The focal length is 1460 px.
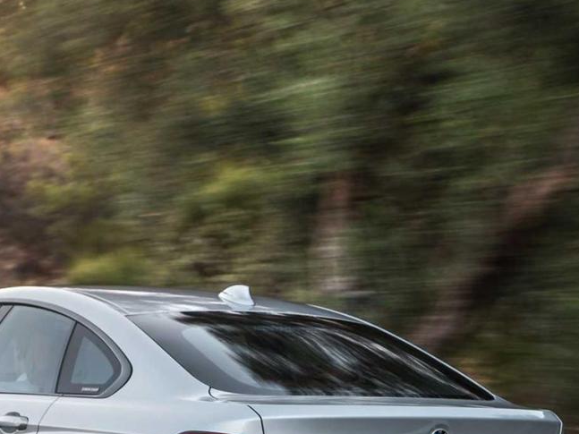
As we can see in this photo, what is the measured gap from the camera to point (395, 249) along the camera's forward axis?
34.3 feet

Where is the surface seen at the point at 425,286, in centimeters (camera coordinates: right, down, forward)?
(96, 50, 1044)

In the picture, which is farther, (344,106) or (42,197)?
(42,197)

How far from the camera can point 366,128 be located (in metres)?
9.53

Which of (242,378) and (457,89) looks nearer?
(242,378)

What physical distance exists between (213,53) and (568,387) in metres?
3.80

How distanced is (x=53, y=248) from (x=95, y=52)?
9.31 metres

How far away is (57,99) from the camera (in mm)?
12106

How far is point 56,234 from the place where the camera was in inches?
768

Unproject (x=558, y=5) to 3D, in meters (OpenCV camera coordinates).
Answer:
(1.48, -1.16, 8.30)

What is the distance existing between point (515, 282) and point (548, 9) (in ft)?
7.53

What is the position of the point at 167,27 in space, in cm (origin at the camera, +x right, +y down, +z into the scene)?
(-93, -144, 1116)

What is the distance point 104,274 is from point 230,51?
509 cm

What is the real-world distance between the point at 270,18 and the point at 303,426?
6108 millimetres

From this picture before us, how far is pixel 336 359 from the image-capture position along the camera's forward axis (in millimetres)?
5231

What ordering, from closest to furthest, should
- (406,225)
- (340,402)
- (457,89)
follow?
1. (340,402)
2. (457,89)
3. (406,225)

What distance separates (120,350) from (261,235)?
6.12m

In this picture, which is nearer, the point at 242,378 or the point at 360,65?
the point at 242,378

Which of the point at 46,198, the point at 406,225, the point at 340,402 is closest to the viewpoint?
the point at 340,402

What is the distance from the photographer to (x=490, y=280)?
10211 millimetres

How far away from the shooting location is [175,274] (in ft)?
38.3

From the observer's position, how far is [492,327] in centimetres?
1036

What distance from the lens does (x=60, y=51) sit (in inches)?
458
